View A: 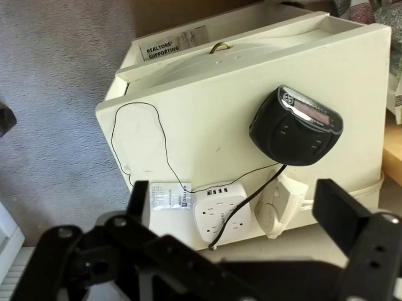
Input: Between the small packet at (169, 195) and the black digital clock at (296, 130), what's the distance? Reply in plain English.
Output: 248 mm
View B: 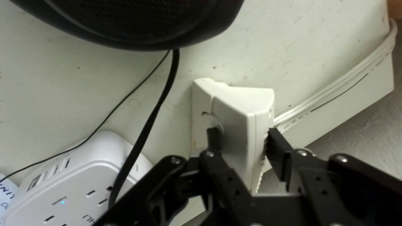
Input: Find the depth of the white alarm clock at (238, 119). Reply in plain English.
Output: About 146 mm.
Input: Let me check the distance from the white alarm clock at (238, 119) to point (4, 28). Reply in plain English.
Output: Just about 154 mm.
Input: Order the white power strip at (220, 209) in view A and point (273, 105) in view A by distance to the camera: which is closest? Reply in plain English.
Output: Going with point (273, 105) in view A.
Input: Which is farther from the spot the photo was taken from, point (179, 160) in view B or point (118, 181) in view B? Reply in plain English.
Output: Point (118, 181) in view B.
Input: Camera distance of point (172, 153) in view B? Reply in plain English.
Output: It's about 222 mm away.
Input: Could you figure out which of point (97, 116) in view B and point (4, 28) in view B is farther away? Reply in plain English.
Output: Farther: point (97, 116) in view B
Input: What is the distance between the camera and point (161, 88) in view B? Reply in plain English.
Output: Looks like 185 mm.
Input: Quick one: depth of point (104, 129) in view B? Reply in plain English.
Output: Maybe 191 mm.
